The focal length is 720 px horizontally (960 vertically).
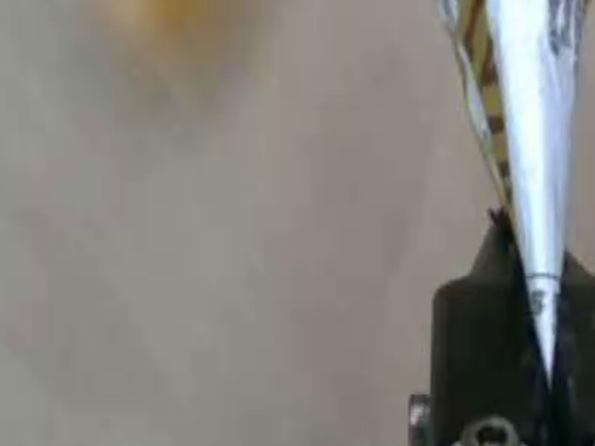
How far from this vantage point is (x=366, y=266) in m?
0.329

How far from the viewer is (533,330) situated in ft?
0.375

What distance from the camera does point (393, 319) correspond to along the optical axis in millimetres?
316

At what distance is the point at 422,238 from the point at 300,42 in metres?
0.093

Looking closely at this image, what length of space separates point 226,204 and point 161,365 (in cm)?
6.3

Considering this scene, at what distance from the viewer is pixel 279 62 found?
13.92 inches

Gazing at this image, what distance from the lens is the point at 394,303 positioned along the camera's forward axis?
0.319m

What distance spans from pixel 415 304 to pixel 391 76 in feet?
0.300

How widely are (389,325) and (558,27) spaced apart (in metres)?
0.208

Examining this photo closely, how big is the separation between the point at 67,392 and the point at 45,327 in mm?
28

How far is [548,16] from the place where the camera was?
117 mm

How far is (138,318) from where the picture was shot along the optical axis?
354 millimetres

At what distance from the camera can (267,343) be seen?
0.331m

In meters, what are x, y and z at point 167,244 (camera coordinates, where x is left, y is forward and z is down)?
(0.058, 0.359, 0.008)

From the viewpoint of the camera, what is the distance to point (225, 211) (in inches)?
14.05

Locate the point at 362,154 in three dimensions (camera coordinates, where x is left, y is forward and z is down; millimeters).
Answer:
(-32, 346, -24)

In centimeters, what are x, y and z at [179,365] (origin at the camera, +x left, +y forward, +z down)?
(5.1, 34.1, 4.9)
